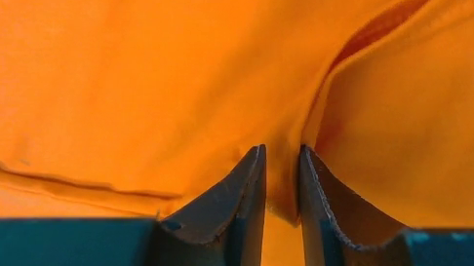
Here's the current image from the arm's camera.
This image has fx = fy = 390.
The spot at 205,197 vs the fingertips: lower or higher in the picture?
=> The spot at 205,197 is lower in the picture.
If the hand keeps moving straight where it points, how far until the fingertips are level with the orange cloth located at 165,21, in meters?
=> I'd say 0.053 m.
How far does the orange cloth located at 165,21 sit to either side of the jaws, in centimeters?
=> 5.0 cm left to line up with the orange cloth located at 165,21.
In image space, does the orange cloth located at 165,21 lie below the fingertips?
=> No.
